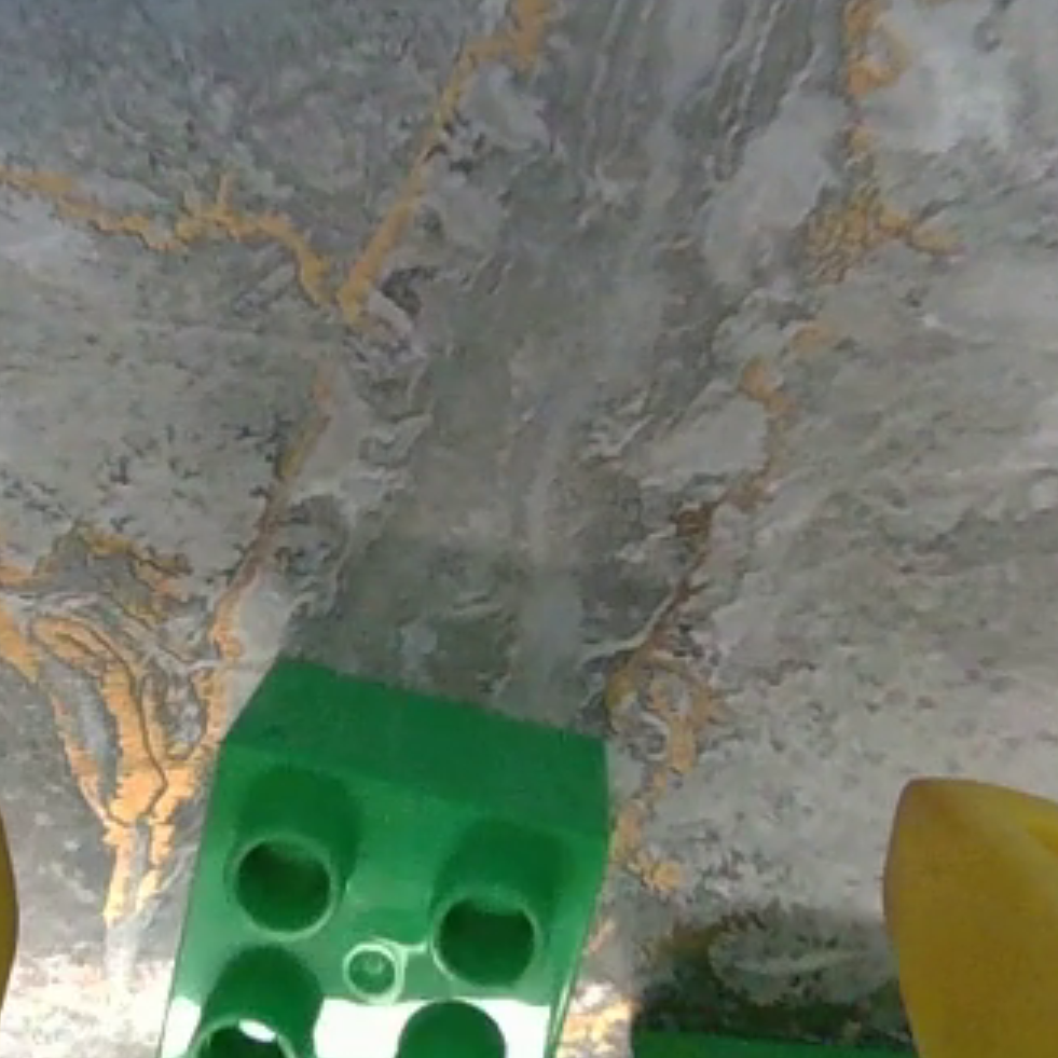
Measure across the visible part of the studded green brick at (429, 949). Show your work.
Physical span ≈ 3.2 cm
Edge pixels: (188, 896), (570, 980)
Span in pixels = √((570 - 188)² + (980 - 896)²) = 391 px
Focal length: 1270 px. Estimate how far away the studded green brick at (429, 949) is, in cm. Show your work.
Depth = focal length · physical span / span in pixels = 1270 · 3.2 / 391 = 10.4 cm
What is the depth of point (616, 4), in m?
0.107
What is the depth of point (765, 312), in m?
0.109
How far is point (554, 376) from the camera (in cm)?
11.2
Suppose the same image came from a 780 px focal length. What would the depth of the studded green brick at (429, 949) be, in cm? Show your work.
Depth = focal length · physical span / span in pixels = 780 · 3.2 / 391 = 6.4 cm
